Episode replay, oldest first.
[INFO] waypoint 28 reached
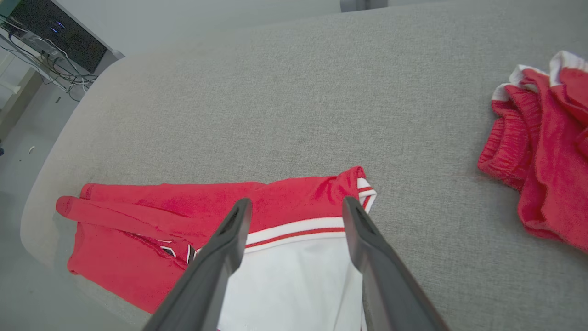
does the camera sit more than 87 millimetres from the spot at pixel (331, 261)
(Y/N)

Y

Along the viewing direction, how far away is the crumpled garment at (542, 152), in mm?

136 millimetres

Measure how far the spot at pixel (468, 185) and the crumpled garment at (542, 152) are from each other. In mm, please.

53 millimetres

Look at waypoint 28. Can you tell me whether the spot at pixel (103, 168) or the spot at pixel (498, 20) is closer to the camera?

The spot at pixel (498, 20)

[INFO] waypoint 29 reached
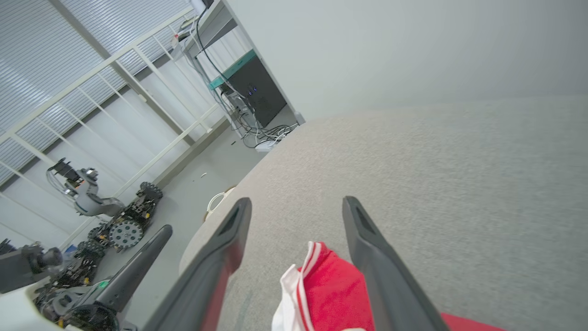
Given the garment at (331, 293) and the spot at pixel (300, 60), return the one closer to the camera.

The garment at (331, 293)

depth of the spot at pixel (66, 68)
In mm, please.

1475 millimetres

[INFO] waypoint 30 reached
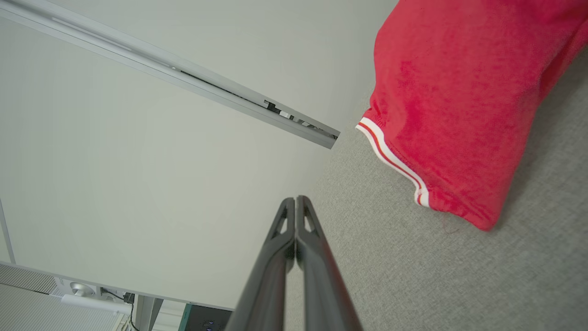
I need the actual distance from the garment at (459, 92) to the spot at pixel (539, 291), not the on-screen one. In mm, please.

121 millimetres

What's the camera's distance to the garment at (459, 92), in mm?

144 millimetres

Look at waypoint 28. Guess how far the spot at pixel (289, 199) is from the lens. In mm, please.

212 millimetres

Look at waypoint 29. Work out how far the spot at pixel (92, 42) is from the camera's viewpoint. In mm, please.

1543 millimetres

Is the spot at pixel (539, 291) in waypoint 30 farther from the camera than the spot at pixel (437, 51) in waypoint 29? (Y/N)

N

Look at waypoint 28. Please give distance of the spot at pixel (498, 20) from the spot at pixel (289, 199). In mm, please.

306 millimetres

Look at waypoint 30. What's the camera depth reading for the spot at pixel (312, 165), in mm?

763 millimetres

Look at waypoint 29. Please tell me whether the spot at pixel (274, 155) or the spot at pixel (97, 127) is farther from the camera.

The spot at pixel (97, 127)

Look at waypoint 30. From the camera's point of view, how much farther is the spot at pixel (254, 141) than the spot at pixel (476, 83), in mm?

574 millimetres

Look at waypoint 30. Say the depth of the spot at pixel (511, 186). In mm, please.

132 millimetres

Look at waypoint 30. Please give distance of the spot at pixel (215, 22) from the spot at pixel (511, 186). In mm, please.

680 millimetres

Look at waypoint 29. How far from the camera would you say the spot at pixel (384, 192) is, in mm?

271 millimetres

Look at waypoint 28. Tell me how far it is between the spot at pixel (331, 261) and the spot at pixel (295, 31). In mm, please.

334 millimetres

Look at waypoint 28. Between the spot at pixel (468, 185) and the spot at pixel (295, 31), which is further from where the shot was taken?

The spot at pixel (295, 31)

